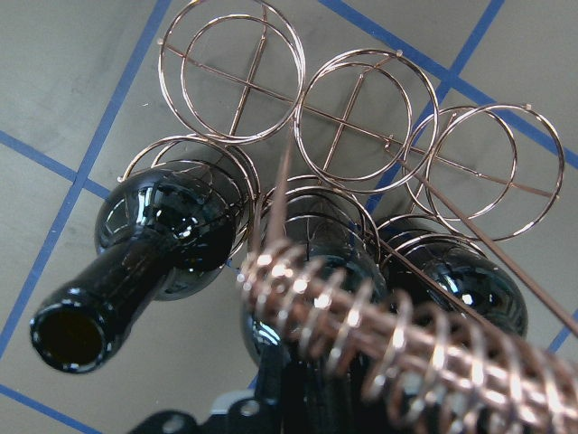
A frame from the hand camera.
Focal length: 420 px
Looking at the spot at (x=88, y=335) and the spot at (x=315, y=34), what sits nearer the lens is the spot at (x=88, y=335).
Measured in 3D, the distance from the wine basket seen at (x=345, y=117) to the spot at (x=391, y=13) is 9.1 cm.
From the viewpoint of this photo, the spot at (x=531, y=354) is 17.7 cm away.
